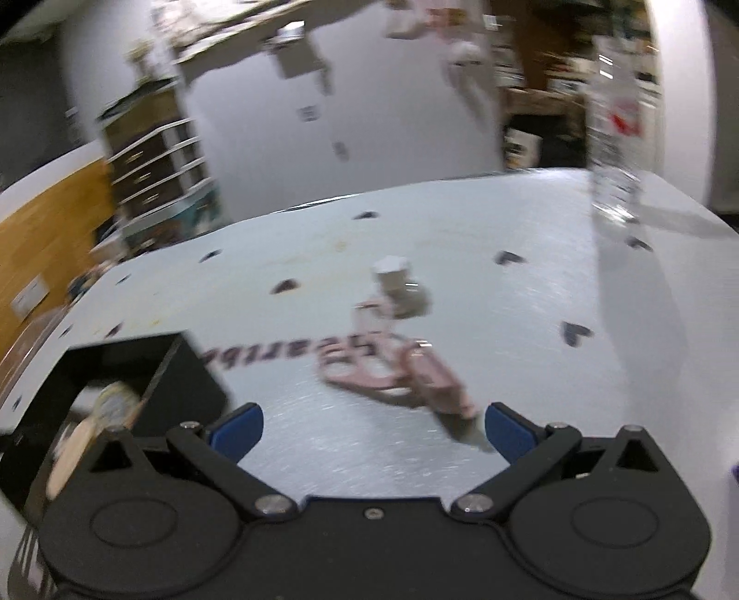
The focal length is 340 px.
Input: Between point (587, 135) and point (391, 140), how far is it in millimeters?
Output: 703 millimetres
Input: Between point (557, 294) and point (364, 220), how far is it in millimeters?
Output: 280 millimetres
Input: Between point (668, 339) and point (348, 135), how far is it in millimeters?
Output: 1178 millimetres
